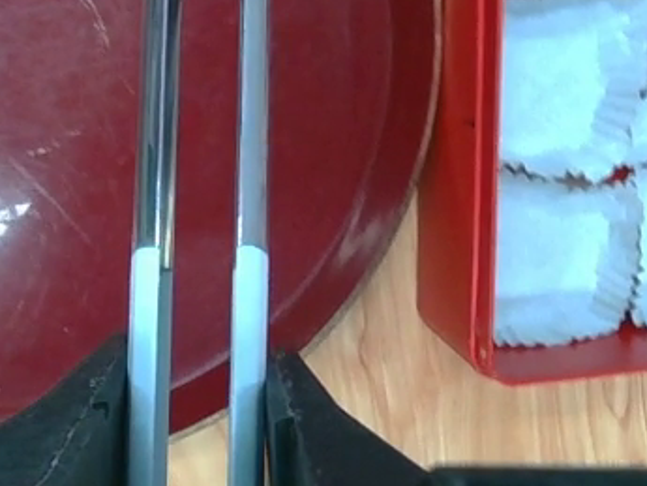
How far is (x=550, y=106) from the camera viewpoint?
1.081ft

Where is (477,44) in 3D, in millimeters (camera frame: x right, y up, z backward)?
(48, 64, -266)

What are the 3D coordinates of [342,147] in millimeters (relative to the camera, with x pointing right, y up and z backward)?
(6, 37, -314)

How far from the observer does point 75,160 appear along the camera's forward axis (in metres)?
0.290

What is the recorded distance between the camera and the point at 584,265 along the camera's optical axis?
34.7 centimetres

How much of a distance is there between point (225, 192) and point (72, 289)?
0.070 meters

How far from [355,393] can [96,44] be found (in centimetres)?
17.5

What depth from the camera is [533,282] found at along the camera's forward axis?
34.6 centimetres

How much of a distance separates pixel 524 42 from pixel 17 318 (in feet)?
0.728

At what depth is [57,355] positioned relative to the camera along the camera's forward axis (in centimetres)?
30.5

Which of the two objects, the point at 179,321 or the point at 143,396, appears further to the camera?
the point at 179,321

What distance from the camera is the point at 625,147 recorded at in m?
0.323

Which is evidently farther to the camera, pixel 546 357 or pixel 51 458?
pixel 546 357

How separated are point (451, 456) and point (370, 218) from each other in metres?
0.121

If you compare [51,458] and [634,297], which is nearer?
[51,458]

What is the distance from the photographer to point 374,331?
33.8cm

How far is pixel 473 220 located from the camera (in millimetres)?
278
